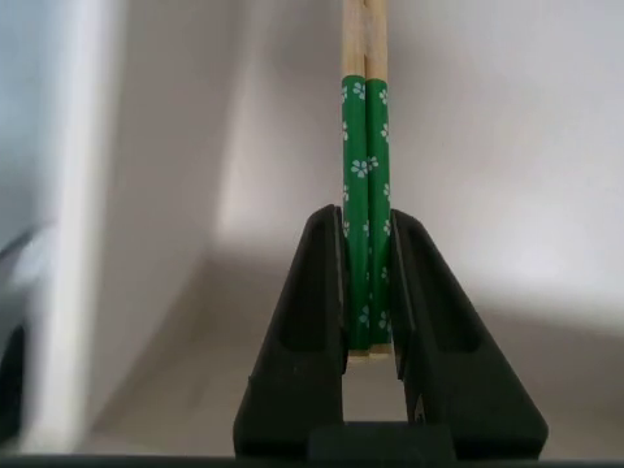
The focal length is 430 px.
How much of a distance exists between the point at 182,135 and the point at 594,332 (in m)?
0.29

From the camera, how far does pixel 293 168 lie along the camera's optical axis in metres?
0.29

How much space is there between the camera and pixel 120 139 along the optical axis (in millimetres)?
176

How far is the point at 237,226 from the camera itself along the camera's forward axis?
299 mm

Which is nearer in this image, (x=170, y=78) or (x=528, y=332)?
(x=170, y=78)

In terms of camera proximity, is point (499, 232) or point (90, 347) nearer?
point (90, 347)

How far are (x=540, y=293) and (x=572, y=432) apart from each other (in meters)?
0.09

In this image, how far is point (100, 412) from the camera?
19.8cm

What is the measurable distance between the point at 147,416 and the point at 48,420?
4.0 centimetres

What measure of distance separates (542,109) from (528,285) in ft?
0.38

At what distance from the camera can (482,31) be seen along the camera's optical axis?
25.7 cm

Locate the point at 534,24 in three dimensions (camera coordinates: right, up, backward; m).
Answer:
(0.136, 0.128, -0.252)

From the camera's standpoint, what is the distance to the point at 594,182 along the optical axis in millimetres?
264

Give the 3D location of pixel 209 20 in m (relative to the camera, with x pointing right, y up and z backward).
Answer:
(-0.054, 0.114, -0.229)

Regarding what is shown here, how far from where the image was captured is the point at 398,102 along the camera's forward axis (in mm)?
272

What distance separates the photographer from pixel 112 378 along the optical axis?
205 millimetres

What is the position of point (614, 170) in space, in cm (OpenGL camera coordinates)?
(19.2, 4.0, -26.1)

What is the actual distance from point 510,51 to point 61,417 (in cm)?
30.6

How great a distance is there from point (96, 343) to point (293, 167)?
0.16m

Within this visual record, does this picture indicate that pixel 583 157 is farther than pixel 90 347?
Yes

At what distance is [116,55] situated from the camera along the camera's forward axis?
6.40 inches
